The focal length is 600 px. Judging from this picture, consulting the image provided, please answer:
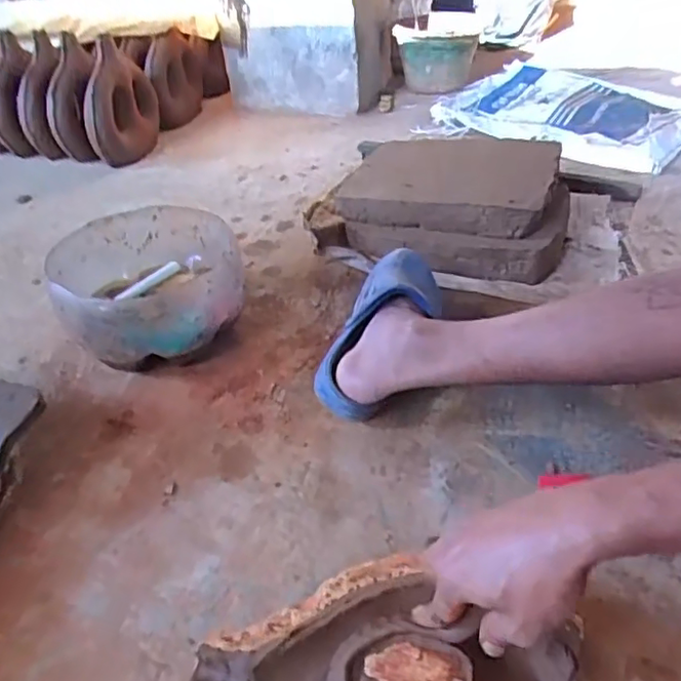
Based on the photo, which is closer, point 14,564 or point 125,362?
point 14,564

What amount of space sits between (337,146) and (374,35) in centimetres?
46.6

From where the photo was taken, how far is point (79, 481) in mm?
628

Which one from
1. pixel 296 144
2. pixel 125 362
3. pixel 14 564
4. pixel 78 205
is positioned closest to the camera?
pixel 14 564

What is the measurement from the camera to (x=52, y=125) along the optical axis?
1.287m

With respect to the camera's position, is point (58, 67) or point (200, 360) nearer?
point (200, 360)

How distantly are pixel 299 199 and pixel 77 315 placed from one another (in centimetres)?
55.8

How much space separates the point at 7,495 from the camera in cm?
60.3

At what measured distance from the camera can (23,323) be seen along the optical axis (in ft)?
2.907

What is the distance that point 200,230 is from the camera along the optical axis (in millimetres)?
860

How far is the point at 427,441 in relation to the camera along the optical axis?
0.648m

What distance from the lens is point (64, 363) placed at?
77.3 centimetres

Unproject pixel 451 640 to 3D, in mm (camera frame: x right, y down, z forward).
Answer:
(78, 211, 423)

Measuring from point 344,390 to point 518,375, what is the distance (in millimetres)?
181

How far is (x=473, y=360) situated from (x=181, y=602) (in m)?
0.346

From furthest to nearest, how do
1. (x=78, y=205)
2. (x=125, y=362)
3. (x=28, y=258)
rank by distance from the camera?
(x=78, y=205) → (x=28, y=258) → (x=125, y=362)

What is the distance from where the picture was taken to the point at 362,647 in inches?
16.66

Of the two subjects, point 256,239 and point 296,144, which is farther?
point 296,144

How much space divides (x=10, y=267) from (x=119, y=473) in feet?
1.736

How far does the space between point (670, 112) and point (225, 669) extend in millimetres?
1380

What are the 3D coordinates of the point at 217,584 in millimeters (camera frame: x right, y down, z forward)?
(-109, 217, 534)

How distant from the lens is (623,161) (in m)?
1.161

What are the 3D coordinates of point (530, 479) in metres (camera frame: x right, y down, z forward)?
(0.191, 0.140, 0.602)
